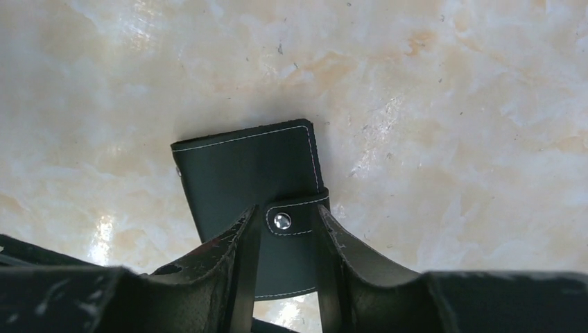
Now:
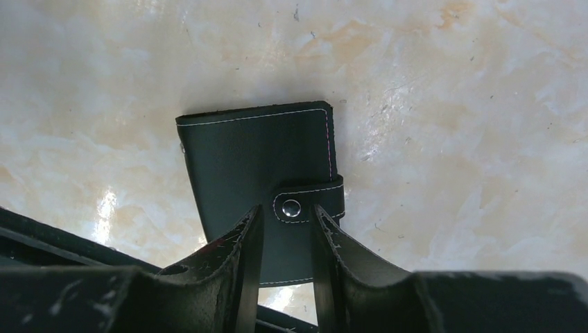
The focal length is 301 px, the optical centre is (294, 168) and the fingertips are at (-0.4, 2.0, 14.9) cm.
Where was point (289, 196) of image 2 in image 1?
[279, 209]
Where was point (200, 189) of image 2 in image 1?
[196, 208]
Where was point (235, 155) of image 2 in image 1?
[229, 176]
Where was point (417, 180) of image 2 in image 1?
[401, 192]
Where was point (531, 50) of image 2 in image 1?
[492, 72]
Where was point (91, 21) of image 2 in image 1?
[96, 62]
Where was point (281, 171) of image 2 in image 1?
[271, 185]
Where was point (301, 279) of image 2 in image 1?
[299, 291]
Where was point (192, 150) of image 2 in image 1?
[187, 173]
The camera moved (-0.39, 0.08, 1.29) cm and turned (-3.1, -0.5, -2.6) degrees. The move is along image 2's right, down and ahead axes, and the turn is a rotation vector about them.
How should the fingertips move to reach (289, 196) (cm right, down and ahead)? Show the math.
In image 1: (279, 209)
Lens distortion: small
Corrected for the turn = (279, 209) rotated by (3.1, 0.5, 2.6) degrees = (280, 192)
Shift in x = 280 − 289 = -9 px, too small to triangulate
Depth ≈ 15.4 cm
Right of the camera = (x − centre x) × depth ÷ focal length = (289 − 294) × 15.4 ÷ 301 = -0.3 cm
Down from the camera = (y − centre y) × depth ÷ focal length = (196 − 168) × 15.4 ÷ 301 = 1.4 cm
Offset = (right, down, depth) − fingertips = (-0.3, 1.4, 15.4) − (-0.4, 2.0, 14.9) = (0.1, -0.6, 0.5) cm
Between the fingers? maybe
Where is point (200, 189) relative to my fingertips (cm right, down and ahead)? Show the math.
In image 1: (196, 208)
Lens distortion: small
Corrected for the turn = (196, 208) rotated by (3.1, 0.5, 2.6) degrees = (198, 187)
Shift in x = 198 − 200 = -2 px, too small to triangulate
Depth ≈ 16.0 cm
Right of the camera = (x − centre x) × depth ÷ focal length = (200 − 294) × 16.0 ÷ 301 = -5.0 cm
Down from the camera = (y − centre y) × depth ÷ focal length = (189 − 168) × 16.0 ÷ 301 = 1.1 cm
Offset = (right, down, depth) − fingertips = (-5.0, 1.1, 16.0) − (-0.4, 2.0, 14.9) = (-4.6, -0.9, 1.1) cm
Between the fingers? maybe
